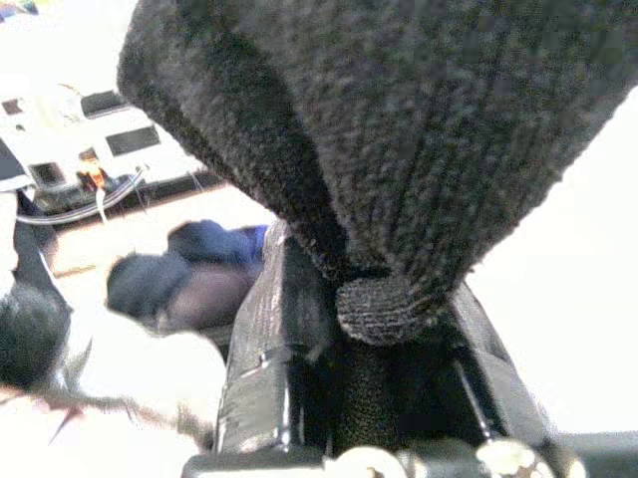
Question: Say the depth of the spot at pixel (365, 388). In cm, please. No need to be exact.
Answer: Maybe 6 centimetres.

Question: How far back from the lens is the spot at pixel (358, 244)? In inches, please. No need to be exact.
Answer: 2 inches, roughly.

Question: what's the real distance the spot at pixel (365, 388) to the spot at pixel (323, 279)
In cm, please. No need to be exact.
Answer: Straight line: 2 centimetres.

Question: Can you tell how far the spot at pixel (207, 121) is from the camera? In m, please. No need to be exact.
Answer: 0.06 metres from the camera.

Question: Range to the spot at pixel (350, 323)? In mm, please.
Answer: About 60 millimetres.

